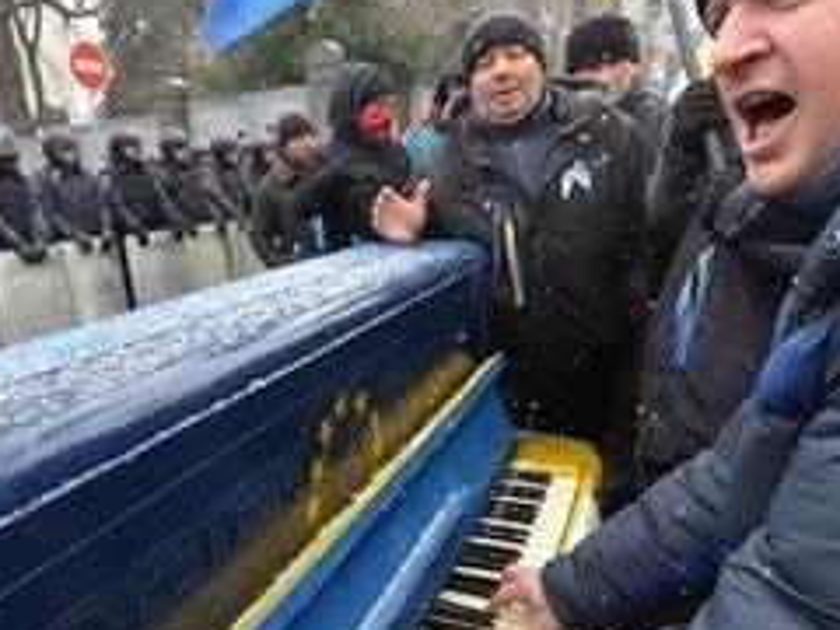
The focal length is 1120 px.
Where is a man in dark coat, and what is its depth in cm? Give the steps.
Pixel: (544, 236)
Opposite edges: (491, 15), (610, 502)
Size in the image = sqrt((610 - 491)^2 + (502 - 15)^2) = 501 px
Physical size ≈ 112.4 cm
Distance from the camera = focal length * physical size / size in the image = 1120 * 112.4 / 501 = 251.3 cm
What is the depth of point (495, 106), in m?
2.52
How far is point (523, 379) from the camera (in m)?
2.69
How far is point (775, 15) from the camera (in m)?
1.16
